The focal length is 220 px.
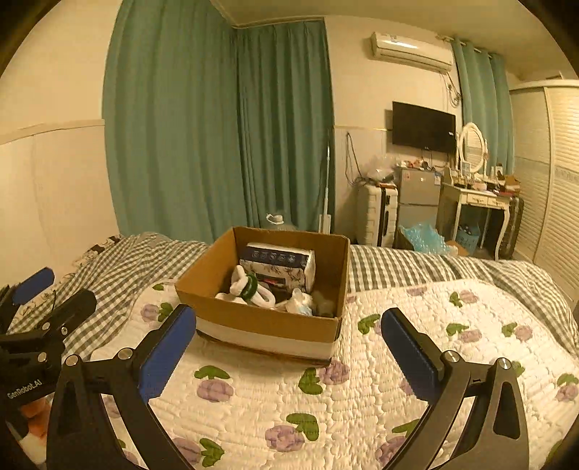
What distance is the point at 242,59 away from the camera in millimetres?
1674

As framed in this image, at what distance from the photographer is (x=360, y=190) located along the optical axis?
1.858 metres

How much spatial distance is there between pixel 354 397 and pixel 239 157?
2156mm

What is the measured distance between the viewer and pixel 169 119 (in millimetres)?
995

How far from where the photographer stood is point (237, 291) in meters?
0.309

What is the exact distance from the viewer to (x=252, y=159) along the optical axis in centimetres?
210.3

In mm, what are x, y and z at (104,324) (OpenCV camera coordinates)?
(-349, 155, 294)

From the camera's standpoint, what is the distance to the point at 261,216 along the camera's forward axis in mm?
2333

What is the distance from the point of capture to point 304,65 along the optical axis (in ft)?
5.574

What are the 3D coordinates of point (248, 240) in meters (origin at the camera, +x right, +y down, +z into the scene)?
(-0.074, -0.005, 0.418)

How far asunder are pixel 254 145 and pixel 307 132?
53.7 centimetres

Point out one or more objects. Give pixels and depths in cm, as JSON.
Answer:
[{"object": "box", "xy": [268, 322], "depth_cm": 24.5}, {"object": "checked sheet", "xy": [127, 264], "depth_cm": 45.3}, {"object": "pack", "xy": [279, 266], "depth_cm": 34.8}]

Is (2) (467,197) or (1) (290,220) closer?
(2) (467,197)

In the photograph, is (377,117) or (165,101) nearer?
(165,101)

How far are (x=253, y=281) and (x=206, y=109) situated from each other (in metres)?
1.555

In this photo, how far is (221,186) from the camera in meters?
1.715

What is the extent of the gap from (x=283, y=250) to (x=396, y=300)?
0.733 feet

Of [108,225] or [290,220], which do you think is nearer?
[108,225]
